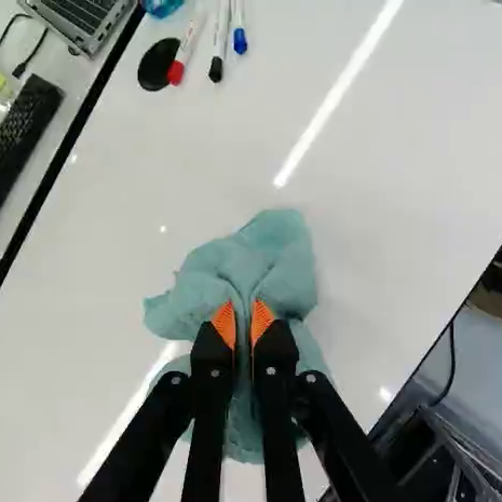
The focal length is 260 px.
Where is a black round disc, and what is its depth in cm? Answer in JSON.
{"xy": [158, 65], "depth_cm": 39.8}
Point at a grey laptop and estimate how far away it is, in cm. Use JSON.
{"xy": [85, 14], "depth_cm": 44.2}
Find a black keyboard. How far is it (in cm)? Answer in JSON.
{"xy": [2, 151], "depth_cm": 47.3}
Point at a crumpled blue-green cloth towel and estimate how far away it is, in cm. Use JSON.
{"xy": [263, 254], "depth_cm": 20.5}
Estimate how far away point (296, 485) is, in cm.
8.3
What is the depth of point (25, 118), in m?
0.46
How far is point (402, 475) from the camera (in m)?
0.63
